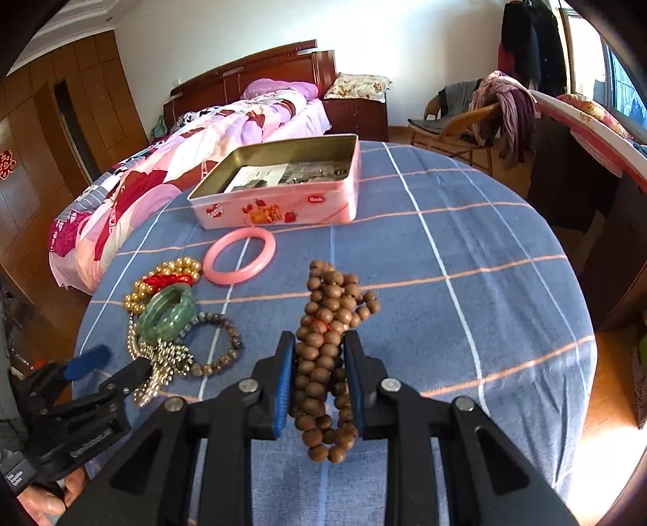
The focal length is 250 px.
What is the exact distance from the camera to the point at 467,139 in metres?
0.858

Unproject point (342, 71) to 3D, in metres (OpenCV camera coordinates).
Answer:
(0.247, -1.895, 1.698)

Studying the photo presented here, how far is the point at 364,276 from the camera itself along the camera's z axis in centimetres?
19.5

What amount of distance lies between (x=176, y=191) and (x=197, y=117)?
5.910ft

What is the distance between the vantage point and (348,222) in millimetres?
245

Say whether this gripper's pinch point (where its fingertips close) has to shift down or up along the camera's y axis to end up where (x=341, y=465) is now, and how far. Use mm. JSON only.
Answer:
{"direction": "down", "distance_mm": 63}

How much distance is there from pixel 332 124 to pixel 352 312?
2180 millimetres

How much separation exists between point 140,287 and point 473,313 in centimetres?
30.9

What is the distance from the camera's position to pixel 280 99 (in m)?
1.308

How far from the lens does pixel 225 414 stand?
0.061 meters

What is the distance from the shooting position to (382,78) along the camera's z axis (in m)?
1.587

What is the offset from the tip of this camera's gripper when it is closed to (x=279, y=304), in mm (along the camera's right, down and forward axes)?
(-29, -14, 62)

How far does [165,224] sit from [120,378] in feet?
0.849

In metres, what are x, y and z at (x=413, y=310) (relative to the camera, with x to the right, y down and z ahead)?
(0.069, 0.024, 0.164)

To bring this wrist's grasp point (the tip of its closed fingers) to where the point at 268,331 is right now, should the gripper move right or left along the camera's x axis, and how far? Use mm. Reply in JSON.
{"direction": "left", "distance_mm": 35}

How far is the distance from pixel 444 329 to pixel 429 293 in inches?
1.26

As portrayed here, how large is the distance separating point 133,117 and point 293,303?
151.92 inches

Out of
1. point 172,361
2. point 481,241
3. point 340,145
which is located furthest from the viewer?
point 340,145

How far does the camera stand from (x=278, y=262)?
0.738 ft

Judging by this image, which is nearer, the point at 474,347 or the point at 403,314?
the point at 474,347

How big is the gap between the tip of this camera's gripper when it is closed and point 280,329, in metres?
0.053

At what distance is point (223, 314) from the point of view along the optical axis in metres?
0.192

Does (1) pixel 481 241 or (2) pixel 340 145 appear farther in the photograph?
(2) pixel 340 145

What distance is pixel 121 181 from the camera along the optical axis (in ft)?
2.542

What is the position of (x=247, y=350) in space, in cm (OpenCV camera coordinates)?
(-4.9, 5.3, 16.7)

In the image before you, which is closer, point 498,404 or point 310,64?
point 498,404

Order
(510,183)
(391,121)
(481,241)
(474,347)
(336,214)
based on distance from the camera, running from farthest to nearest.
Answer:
(391,121) > (510,183) > (336,214) > (481,241) > (474,347)
